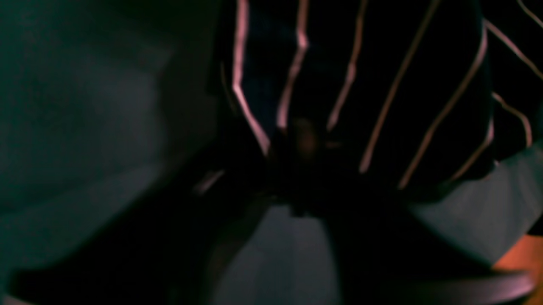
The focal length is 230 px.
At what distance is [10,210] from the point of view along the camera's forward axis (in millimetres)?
61

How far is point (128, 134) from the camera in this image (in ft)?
0.236

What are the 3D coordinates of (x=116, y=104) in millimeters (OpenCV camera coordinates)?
(-50, -16, 71)

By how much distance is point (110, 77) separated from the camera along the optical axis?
0.071 metres

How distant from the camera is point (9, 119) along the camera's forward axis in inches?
2.41

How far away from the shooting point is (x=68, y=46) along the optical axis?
66 mm

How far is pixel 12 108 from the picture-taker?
6.1 centimetres

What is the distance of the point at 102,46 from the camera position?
70 millimetres

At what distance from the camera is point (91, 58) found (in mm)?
69

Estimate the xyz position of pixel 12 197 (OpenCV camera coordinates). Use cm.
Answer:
(-7.2, 1.2, 6.1)

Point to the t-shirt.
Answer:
[381, 84]
